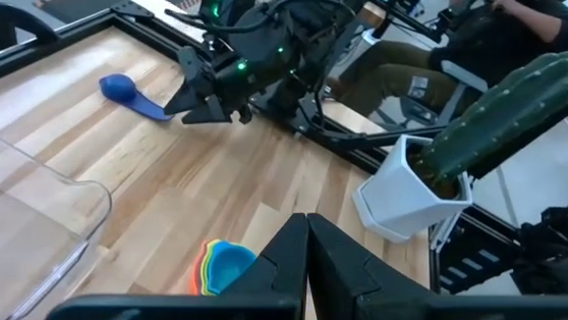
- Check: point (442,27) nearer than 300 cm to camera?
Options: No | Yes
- Yes
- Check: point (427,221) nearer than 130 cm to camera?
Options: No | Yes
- Yes
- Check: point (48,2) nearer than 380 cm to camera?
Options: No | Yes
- Yes
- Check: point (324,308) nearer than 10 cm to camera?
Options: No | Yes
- Yes
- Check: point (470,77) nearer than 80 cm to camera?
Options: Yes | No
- No
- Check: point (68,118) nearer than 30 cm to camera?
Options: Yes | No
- No
